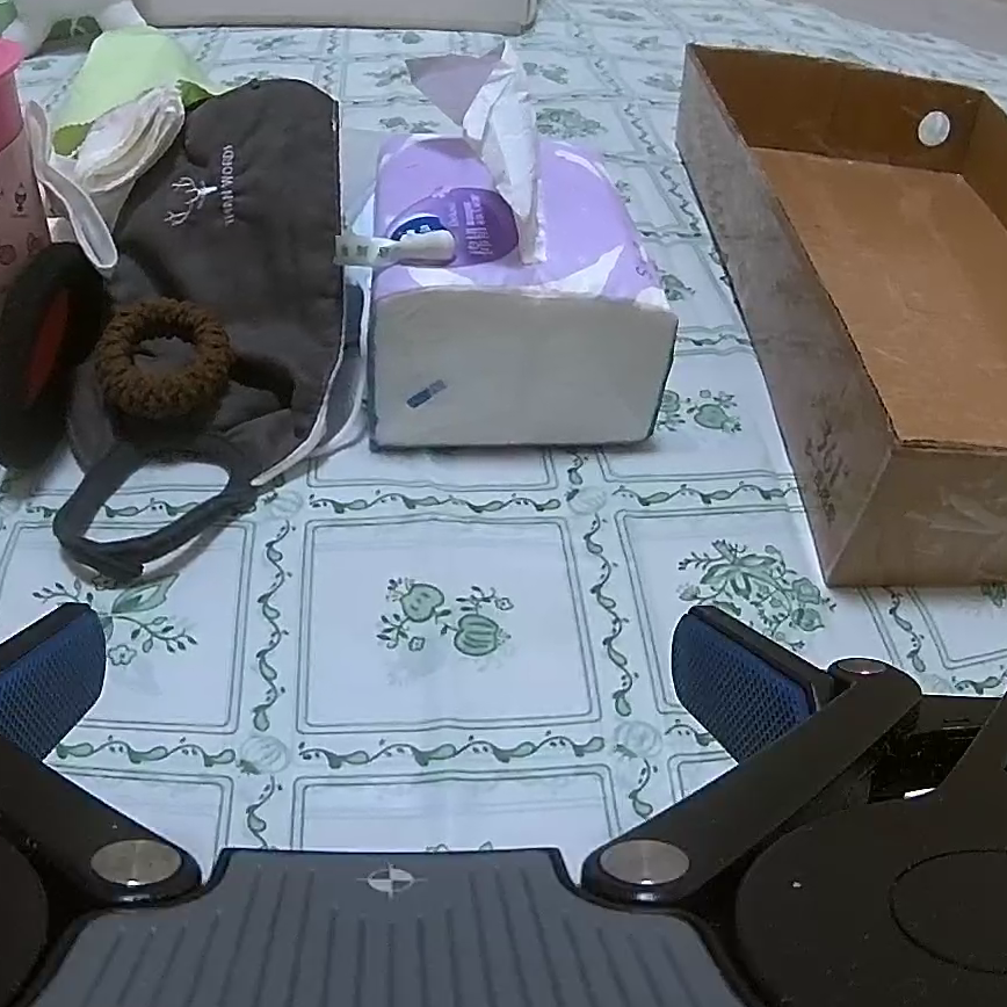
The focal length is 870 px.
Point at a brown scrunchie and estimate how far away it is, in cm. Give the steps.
Position in the image: (136, 390)
Opposite edges: (95, 359), (232, 359)
Size in pixels = 232 - 95 = 137 px
Actual size ~ 4.8 cm
Distance from the camera = focal length * actual size / size in pixels = 870 * 4.8 / 137 = 30.5 cm
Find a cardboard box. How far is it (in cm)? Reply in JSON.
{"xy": [1000, 400], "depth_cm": 32.2}
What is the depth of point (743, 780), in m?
0.072
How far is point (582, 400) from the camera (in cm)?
28.9
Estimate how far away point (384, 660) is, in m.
0.243
